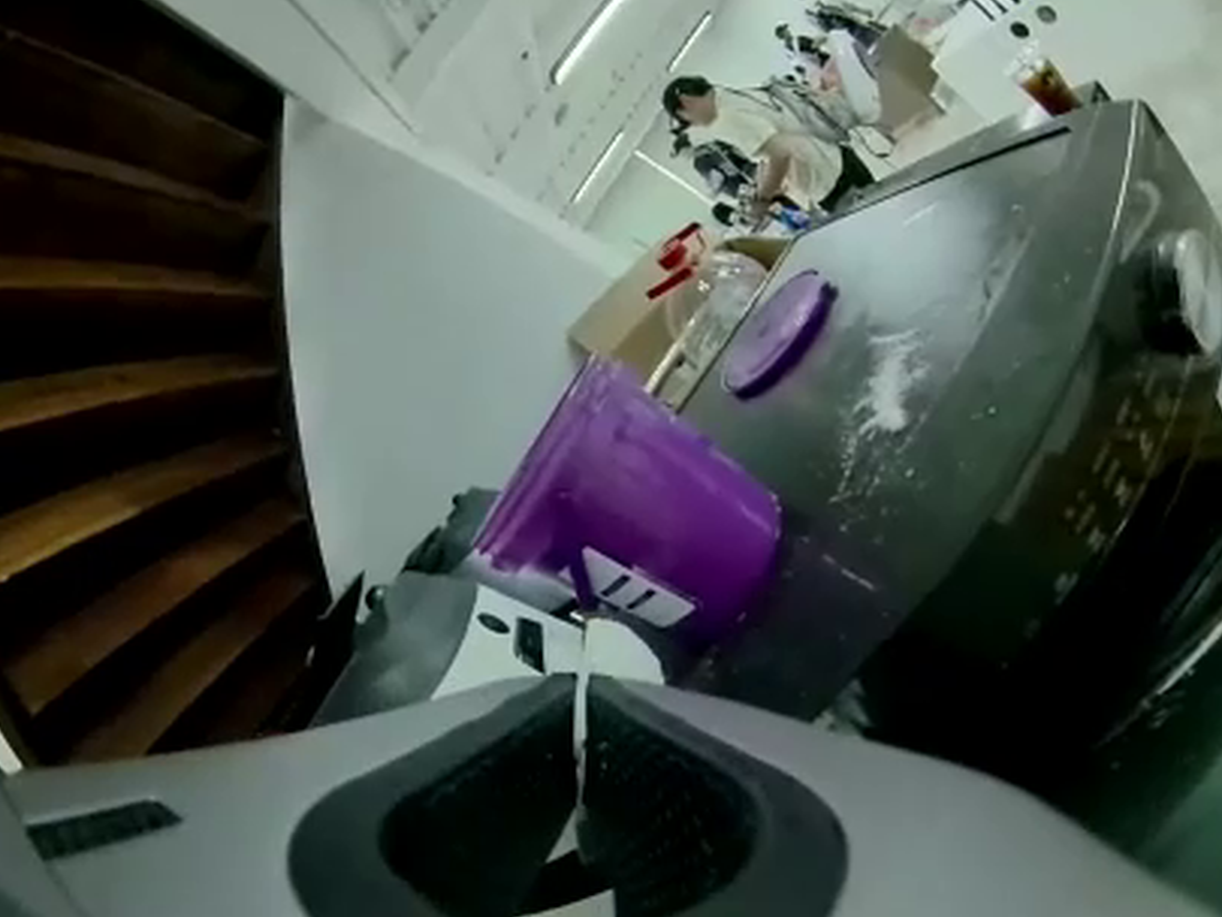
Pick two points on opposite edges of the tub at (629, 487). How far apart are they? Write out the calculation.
True size ≈ 13.3 cm
Edges: (585, 612), (701, 435)
Size in the image = √((701 − 585)² + (612 − 435)²) = 212 px
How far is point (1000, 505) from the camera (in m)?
0.15
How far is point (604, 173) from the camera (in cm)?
485.1
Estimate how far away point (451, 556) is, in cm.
110.9
